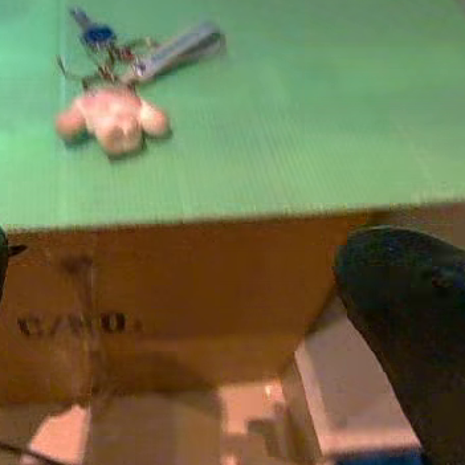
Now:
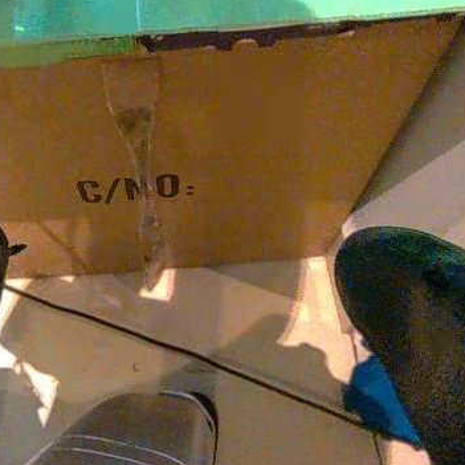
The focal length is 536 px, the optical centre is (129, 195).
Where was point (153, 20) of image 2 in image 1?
[79, 212]
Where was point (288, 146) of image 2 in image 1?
[233, 287]
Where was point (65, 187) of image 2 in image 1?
[6, 324]
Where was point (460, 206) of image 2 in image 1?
hidden
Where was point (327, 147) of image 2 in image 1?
[273, 288]
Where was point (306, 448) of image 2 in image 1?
out of view
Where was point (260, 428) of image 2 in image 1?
out of view
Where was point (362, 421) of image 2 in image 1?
out of view
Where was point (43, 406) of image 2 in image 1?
out of view
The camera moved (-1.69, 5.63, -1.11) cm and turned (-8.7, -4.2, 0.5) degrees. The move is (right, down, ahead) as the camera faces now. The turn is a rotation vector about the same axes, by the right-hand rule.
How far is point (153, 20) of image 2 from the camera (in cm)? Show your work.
Match in image 1: (79, 212)
Lens distortion: small
Without the rotation = (79, 212) rotated by (8.7, 4.2, -0.5) degrees = (118, 131)
Parallax in y = 131 - 20 = 111 px
Pixels from centre = 131 - 195 = -64 px
Depth = (focal length · move down - pixels from centre · move ahead) / parallax = (536 · 5.63 - (-64) · (-1.11)) / 111 = (3017.68 - 71.04) / 111 = 2946.64 / 111 = 26.5 cm
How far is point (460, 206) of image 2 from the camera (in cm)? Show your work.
Match in image 1: hidden, so can't triangulate
Depth by eye ≈ 44.3 cm
